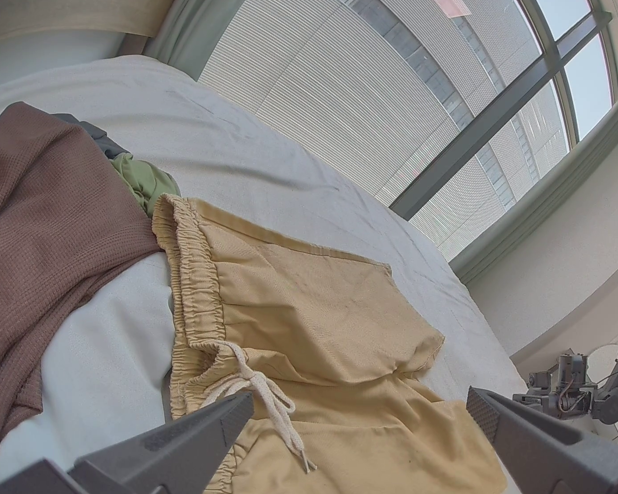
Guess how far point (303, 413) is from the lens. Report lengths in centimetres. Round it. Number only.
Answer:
17
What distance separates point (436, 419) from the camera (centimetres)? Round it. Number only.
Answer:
22
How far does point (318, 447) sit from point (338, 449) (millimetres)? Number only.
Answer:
22
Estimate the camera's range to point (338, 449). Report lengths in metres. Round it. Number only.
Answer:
0.16
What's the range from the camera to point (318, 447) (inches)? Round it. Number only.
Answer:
6
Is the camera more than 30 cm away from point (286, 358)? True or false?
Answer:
false
